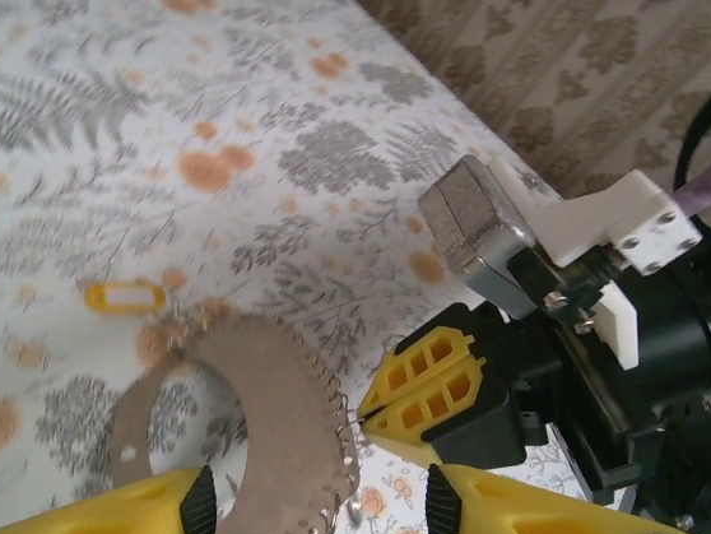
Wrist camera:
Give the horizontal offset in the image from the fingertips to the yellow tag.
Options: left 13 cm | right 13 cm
left 13 cm

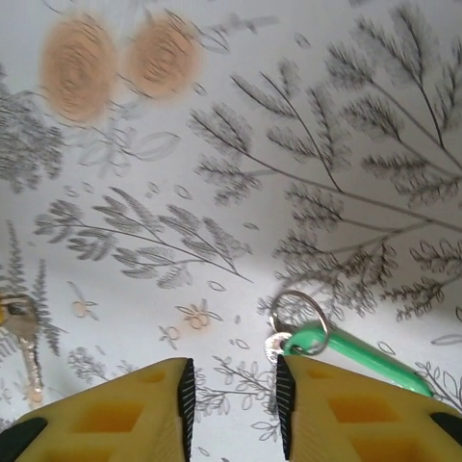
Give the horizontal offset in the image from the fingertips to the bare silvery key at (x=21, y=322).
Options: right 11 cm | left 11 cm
left 11 cm

